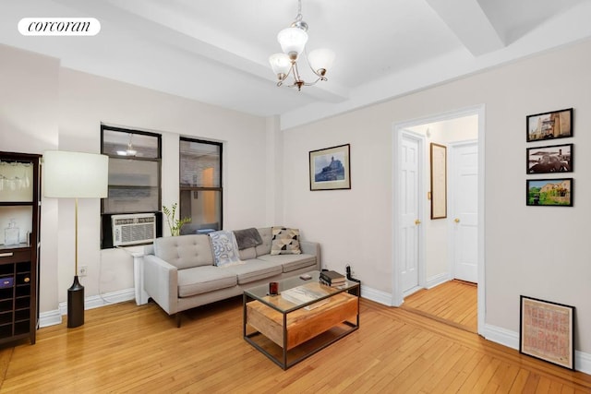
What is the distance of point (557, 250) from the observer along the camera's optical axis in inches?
87.0

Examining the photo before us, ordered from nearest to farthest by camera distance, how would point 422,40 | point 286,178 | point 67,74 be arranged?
point 422,40 → point 67,74 → point 286,178

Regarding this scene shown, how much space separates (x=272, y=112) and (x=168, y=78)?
172cm

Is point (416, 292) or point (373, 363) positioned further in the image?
point (416, 292)

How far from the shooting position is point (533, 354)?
226cm

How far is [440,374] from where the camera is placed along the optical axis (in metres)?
2.09

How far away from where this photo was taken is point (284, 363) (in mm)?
2123

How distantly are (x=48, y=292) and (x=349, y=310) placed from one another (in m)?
3.00

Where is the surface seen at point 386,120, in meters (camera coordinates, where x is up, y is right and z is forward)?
(0.92, 1.09, 3.35)

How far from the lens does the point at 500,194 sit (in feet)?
8.13

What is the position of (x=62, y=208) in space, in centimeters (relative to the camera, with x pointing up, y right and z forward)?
(-12, -250, 300)

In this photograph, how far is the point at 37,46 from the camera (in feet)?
8.54

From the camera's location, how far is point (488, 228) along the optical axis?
8.38ft

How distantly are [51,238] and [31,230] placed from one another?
0.37 m

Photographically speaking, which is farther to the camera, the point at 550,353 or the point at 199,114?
the point at 199,114

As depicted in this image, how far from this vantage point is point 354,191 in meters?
3.74

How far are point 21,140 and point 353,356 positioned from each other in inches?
142

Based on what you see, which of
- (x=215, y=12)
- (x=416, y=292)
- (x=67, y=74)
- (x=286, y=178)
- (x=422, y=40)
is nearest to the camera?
(x=215, y=12)

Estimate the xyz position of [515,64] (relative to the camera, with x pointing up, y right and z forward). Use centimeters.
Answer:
(113, 188, 239)

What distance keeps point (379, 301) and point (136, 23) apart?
11.9ft

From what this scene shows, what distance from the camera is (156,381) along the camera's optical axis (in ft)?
6.57

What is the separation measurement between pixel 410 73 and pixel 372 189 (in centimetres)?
137

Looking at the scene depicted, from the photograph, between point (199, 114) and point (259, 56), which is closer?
point (259, 56)
